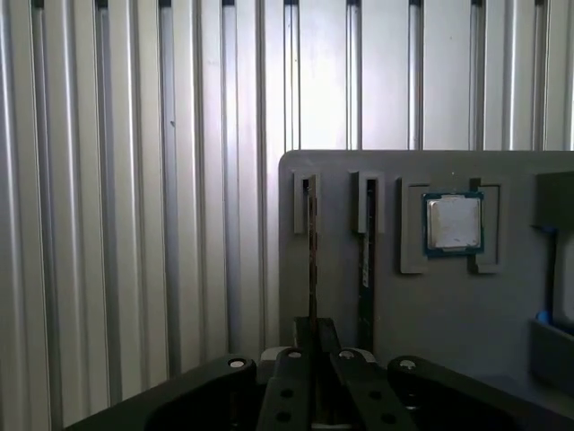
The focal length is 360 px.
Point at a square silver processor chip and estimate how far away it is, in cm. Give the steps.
Location: (453, 215)
Opposite edges: (453, 195), (453, 251)
Size in pixels = 251 - 195 = 56 px
Physical size ≈ 3.4 cm
Depth = focal length · physical size / size in pixels = 360 · 3.4 / 56 = 21.9 cm
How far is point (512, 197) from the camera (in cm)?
21.9
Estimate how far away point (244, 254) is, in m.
0.23
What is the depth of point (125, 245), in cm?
22.7
